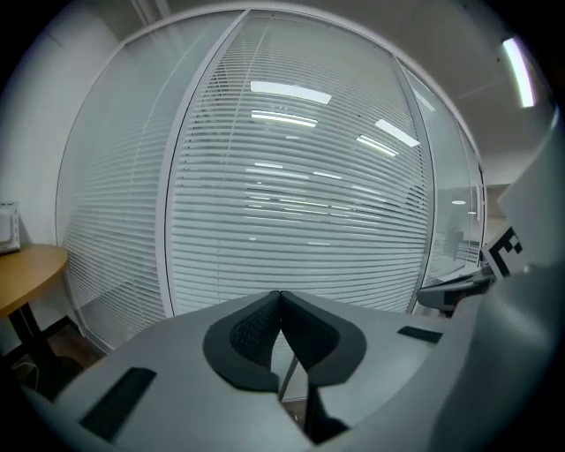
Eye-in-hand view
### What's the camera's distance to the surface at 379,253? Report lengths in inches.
15.5 in

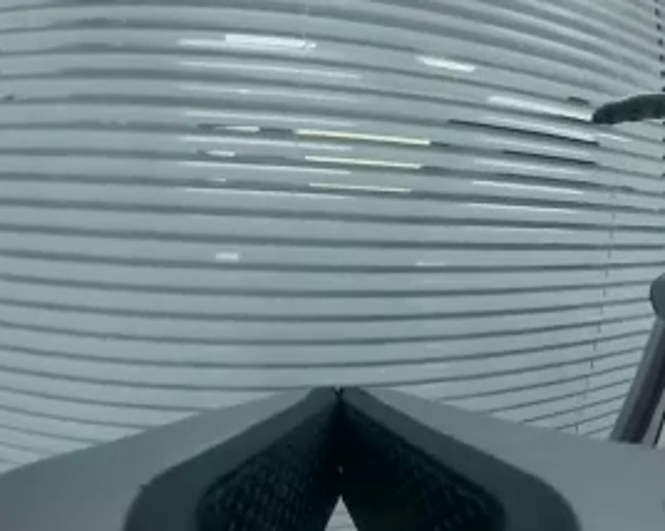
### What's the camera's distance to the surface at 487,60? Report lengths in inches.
11.3 in

